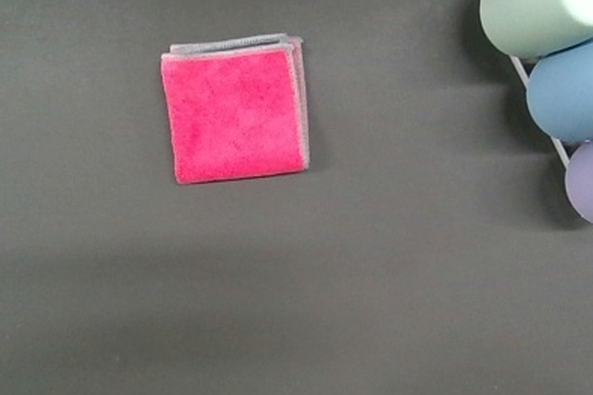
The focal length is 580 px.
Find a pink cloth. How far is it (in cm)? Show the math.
Position in the image: (235, 92)
Edges: (169, 116), (304, 101)
Span in the image = sqrt((304 - 169)^2 + (116 - 101)^2) = 136 px
True span: about 12.0 cm
Depth = focal length * true span / span in the image = 580 * 12.0 / 136 = 51.2 cm
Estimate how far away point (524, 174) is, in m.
0.536
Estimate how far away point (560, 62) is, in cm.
41.6
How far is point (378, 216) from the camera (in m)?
0.548
